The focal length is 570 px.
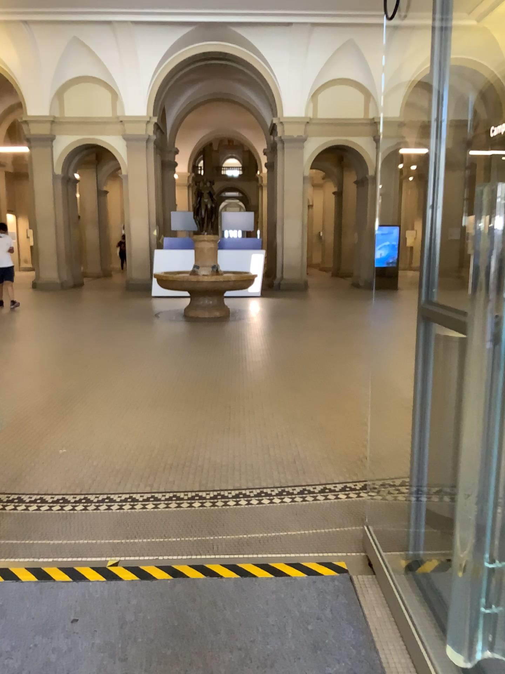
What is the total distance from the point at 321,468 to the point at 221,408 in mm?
1425

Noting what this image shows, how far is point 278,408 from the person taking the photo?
4.75 metres

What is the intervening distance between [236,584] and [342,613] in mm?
452

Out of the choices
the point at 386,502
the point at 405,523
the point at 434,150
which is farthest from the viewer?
the point at 386,502

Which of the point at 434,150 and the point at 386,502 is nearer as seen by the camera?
the point at 434,150

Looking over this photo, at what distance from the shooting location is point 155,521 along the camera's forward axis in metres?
2.88

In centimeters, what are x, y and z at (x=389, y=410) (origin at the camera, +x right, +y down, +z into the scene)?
(113, 63, 470)

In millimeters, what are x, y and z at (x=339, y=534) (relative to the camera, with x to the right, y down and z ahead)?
(416, 966, 2744)

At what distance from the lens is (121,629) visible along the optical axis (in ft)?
6.84

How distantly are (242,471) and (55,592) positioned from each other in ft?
4.63

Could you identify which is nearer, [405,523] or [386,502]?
[405,523]

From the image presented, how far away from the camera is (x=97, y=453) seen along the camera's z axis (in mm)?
3760

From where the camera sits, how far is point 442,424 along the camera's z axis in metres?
3.53

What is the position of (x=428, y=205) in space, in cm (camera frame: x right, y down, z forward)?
(69, -51, 223)

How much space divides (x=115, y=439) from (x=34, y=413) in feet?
3.11

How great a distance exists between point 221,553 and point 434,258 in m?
1.60

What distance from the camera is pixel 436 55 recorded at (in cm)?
218

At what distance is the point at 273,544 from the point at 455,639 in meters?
1.16

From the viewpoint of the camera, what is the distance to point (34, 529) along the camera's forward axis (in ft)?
9.22

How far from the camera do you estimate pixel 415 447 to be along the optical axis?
2441mm

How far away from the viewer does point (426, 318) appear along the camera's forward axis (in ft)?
7.40

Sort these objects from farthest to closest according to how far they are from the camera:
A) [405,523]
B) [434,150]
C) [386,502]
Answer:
1. [386,502]
2. [405,523]
3. [434,150]
